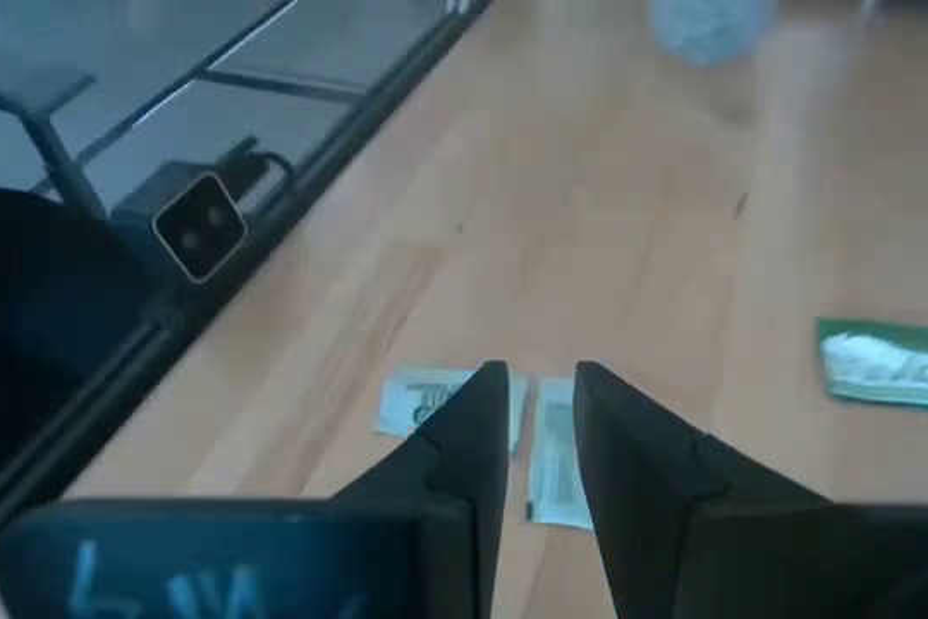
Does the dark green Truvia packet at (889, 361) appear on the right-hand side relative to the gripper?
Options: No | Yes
Yes
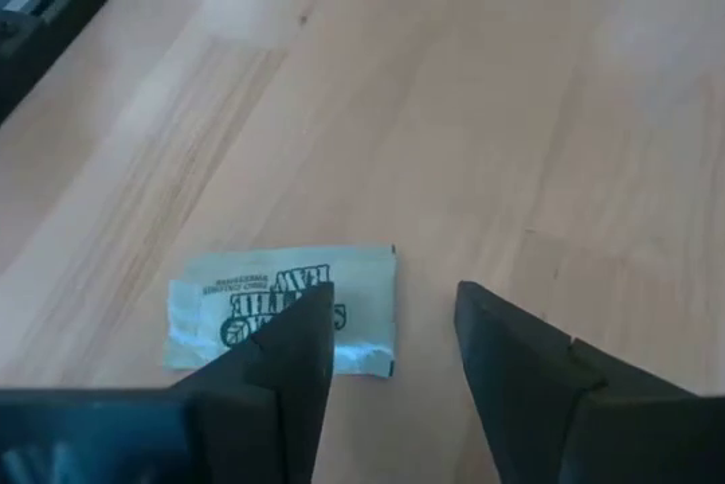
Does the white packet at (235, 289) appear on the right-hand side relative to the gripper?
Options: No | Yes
No
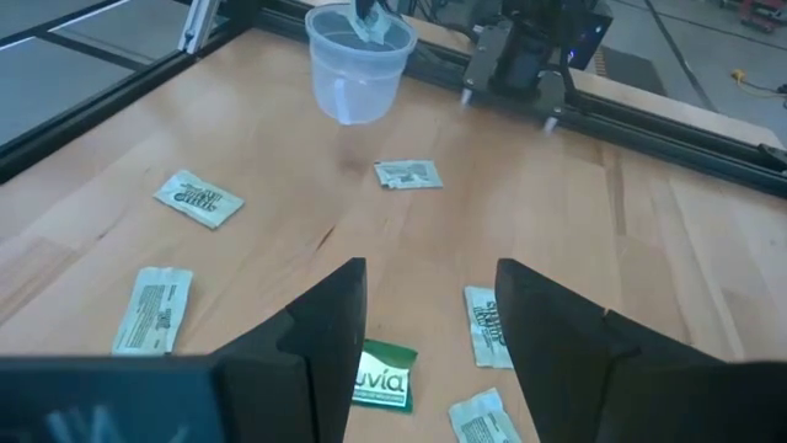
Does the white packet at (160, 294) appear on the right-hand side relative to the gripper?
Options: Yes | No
No
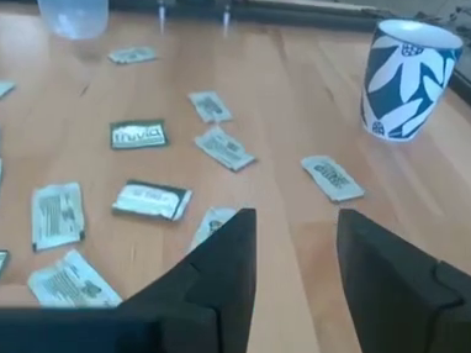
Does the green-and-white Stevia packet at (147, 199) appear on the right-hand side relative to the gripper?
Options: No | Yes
No
